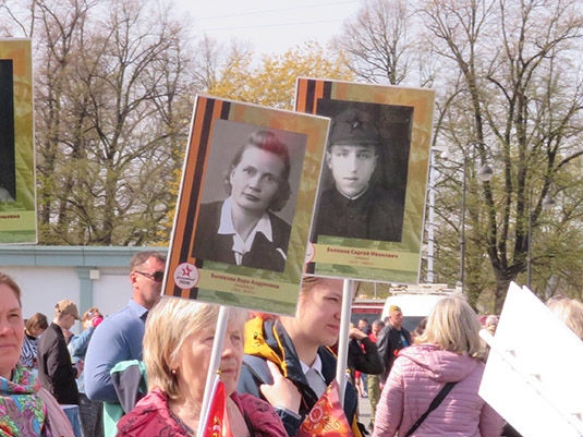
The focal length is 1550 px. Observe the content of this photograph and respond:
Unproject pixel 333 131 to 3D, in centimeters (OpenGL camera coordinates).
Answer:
(15, 32, -573)

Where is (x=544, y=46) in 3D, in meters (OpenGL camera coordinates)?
(8.29, 5.66, -51.93)

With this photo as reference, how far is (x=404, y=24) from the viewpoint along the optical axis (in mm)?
53931

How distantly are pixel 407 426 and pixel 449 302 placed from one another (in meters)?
0.69

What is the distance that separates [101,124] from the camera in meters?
54.8

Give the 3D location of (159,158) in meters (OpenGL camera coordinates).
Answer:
(-4.60, 2.09, -54.09)

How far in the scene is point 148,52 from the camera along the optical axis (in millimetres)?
54732

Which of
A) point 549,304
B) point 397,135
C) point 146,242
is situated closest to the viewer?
point 397,135

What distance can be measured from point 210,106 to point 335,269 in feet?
4.42

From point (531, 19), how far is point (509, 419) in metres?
48.6

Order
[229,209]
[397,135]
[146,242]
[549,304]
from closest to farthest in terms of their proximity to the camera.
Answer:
[229,209] → [397,135] → [549,304] → [146,242]

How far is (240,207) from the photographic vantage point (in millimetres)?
4580

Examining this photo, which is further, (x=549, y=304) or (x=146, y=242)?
(x=146, y=242)

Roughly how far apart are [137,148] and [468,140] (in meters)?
11.4

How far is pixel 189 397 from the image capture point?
4562mm

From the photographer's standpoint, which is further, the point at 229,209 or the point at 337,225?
the point at 337,225

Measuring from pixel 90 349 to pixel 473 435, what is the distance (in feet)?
7.10

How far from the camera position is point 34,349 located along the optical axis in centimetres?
1305

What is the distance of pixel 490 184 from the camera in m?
52.7

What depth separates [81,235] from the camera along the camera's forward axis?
53.6m

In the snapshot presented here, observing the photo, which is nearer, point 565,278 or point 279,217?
point 279,217

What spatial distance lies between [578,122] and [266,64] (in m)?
10.9

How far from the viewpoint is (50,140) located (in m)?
54.3
